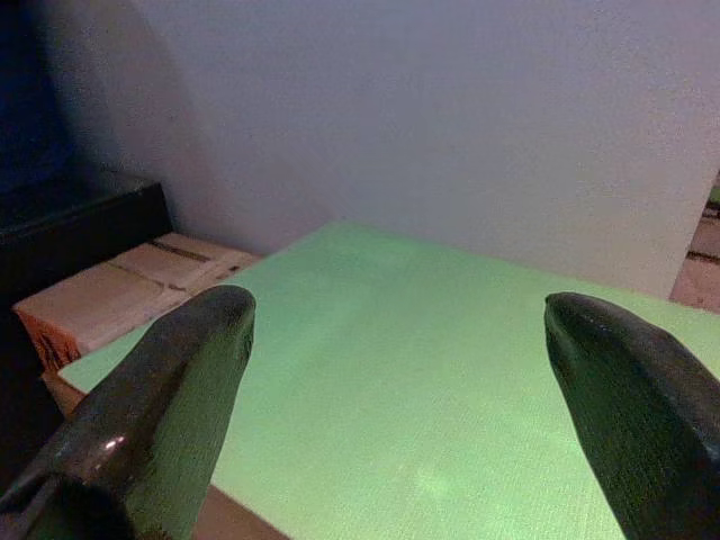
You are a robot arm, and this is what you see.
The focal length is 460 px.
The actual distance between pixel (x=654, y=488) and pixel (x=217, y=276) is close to 73.3 centimeters.
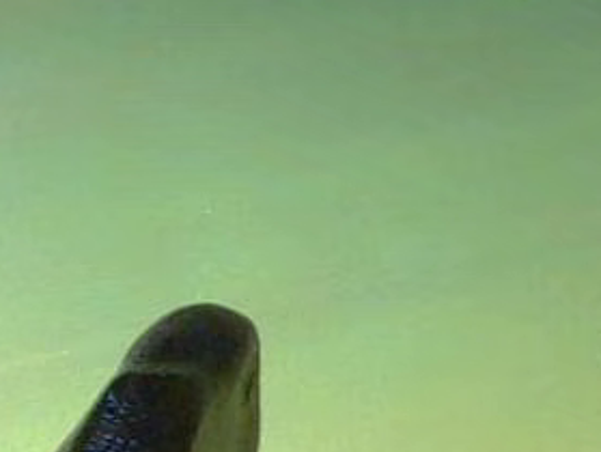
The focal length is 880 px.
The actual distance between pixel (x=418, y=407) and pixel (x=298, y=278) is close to 6.0 centimeters.
